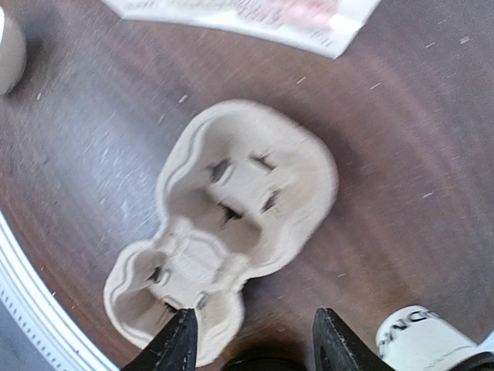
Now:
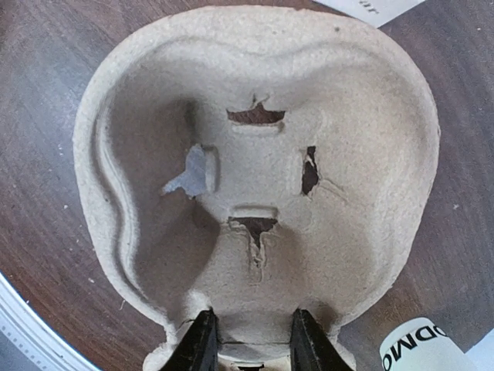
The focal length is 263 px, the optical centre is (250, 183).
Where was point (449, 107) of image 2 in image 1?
[406, 110]
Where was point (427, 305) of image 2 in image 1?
[417, 292]
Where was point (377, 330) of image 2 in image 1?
[371, 317]
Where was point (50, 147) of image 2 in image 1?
[94, 154]
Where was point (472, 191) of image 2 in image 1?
[442, 180]
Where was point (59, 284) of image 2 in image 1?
[87, 273]
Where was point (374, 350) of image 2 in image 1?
[372, 341]
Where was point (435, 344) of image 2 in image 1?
[426, 324]
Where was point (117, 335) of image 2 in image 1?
hidden
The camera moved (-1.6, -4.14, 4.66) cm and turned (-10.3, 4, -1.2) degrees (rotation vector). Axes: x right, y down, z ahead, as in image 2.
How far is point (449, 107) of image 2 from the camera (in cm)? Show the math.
In image 1: (406, 110)
Lens distortion: too large to triangulate
Depth: about 14.2 cm
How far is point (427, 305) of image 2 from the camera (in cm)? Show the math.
In image 1: (417, 292)
Lens distortion: too large to triangulate
Depth: about 18.5 cm
